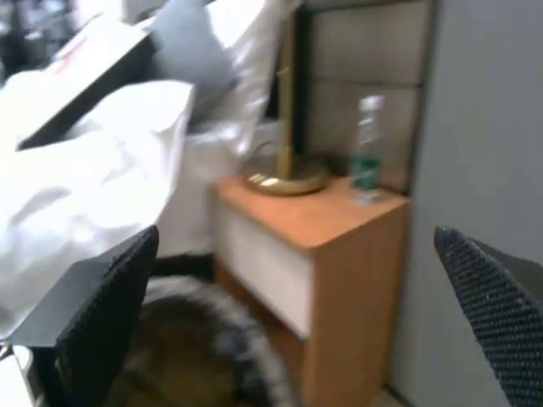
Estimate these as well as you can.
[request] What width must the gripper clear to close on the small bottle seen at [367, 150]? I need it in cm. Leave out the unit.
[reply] 6
